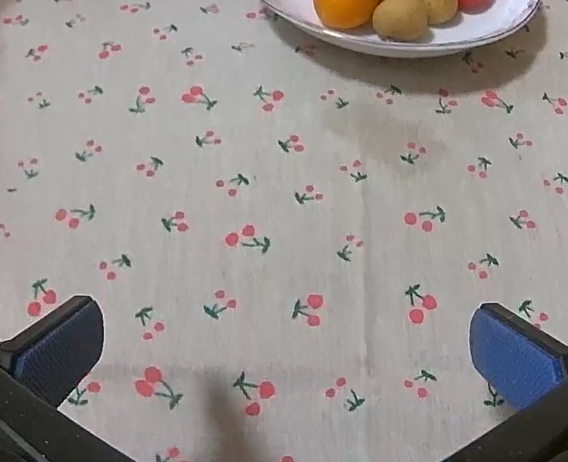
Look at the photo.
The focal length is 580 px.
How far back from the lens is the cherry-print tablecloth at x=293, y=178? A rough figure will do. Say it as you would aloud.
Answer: Twenty-seven centimetres.
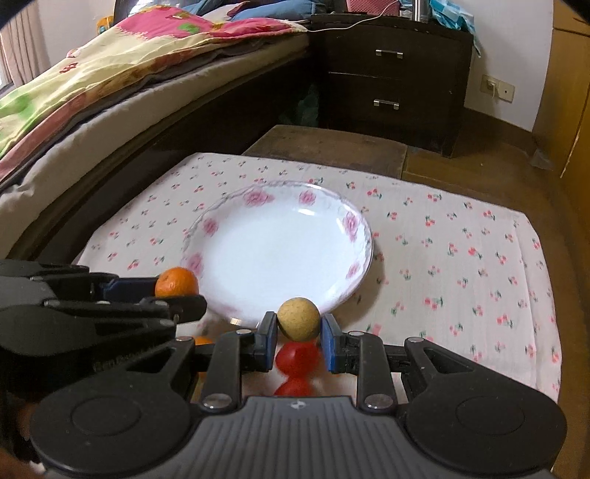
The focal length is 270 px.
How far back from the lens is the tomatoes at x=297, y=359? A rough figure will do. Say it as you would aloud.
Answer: Nineteen centimetres.
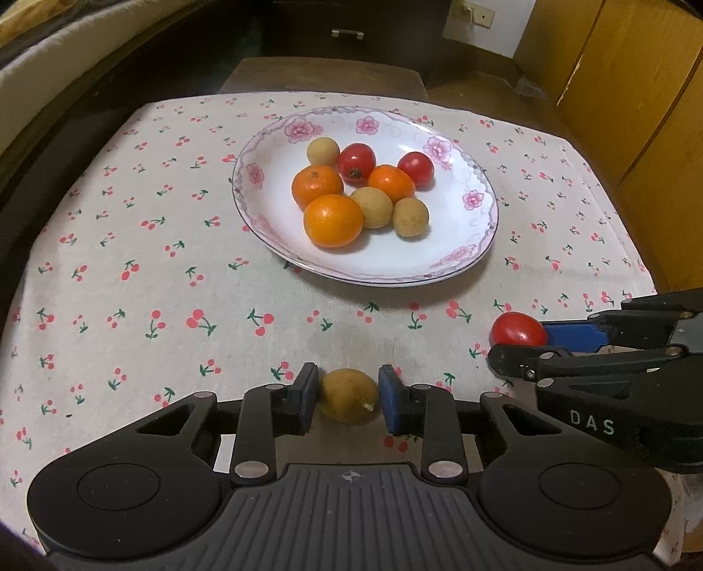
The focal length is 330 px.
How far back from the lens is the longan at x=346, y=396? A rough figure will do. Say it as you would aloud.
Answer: Fourteen centimetres.
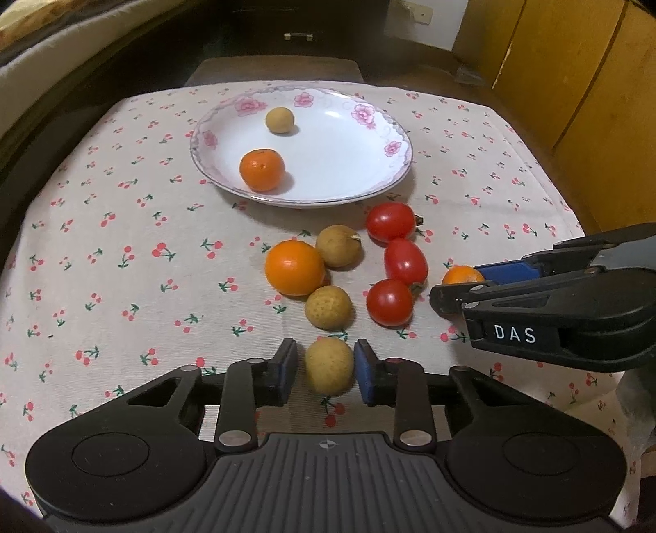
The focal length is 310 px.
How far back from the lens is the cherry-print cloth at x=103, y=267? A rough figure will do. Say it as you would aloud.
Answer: Eighteen centimetres.
